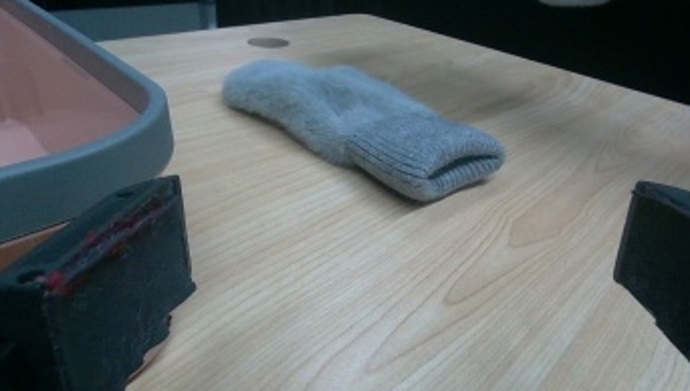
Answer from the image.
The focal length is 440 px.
Quick one: depth of point 592,3? A rough figure will do. Tell me briefly.
Roughly 30 cm from the viewpoint.
Of point 120,125 and point 650,123, which lies nearer to the camera? Tell me briefly.
I'd say point 120,125.
What's the range from the camera to point 343,29? A rough figure will do. Tell me briefly.
Its depth is about 62 cm.
Distance from point 343,29 to point 485,75? A rough figure will do. Tell me briefly.
I get 24 cm.
